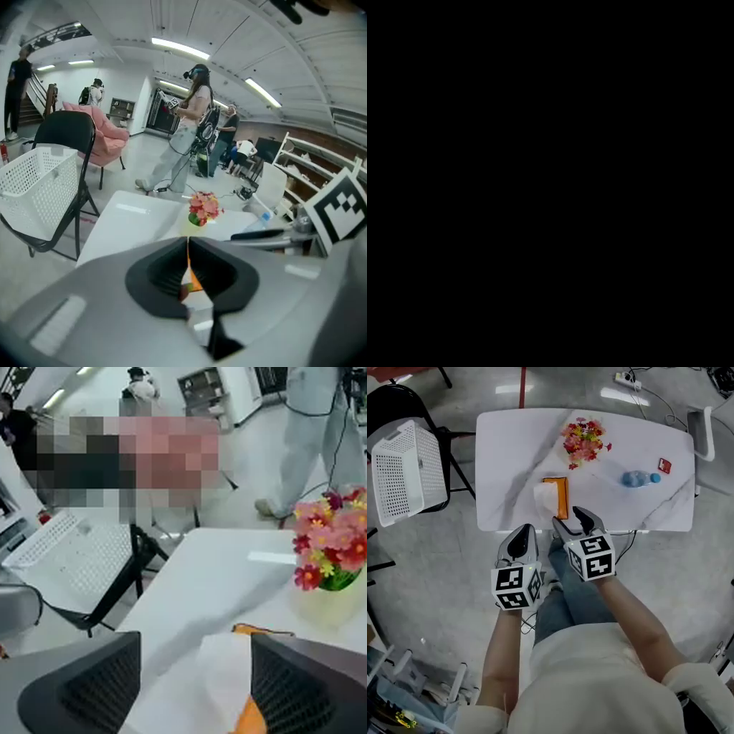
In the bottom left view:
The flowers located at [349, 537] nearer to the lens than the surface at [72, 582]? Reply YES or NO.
YES
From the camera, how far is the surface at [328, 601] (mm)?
270 millimetres
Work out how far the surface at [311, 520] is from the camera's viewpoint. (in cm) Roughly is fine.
24 centimetres
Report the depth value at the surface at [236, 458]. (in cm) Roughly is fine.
230 centimetres
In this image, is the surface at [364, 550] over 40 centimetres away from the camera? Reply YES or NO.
NO
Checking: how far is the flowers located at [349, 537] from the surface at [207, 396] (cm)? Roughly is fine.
439 centimetres
